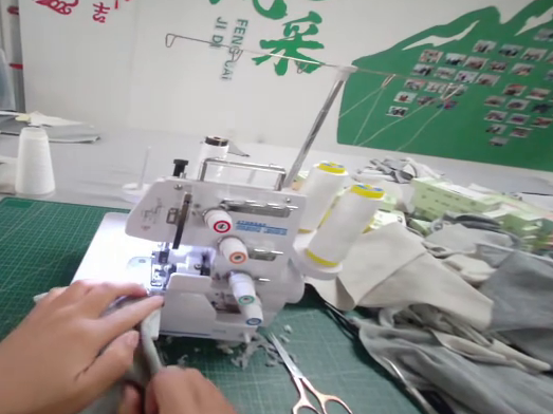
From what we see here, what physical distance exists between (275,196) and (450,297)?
1.066 ft

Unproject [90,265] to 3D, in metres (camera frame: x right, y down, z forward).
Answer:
(-0.193, 0.083, 0.313)

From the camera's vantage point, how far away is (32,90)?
2.522m

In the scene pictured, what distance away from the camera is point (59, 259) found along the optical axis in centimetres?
43.3

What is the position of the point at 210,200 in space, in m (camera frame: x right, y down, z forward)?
(-0.061, -0.007, 0.301)

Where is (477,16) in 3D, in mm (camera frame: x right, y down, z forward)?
(1604, -2097, 3101)

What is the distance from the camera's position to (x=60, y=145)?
85.1cm

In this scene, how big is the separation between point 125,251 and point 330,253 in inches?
8.59

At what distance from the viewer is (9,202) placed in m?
0.511

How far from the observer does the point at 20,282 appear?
1.220 ft

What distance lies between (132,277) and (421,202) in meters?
0.793

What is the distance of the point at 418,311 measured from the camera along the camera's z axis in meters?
0.530

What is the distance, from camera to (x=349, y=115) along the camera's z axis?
3.076m

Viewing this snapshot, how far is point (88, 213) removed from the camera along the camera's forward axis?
559 mm

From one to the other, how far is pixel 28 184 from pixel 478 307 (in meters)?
0.738

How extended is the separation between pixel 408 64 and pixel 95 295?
3647 mm

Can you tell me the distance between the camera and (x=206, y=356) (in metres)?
0.374
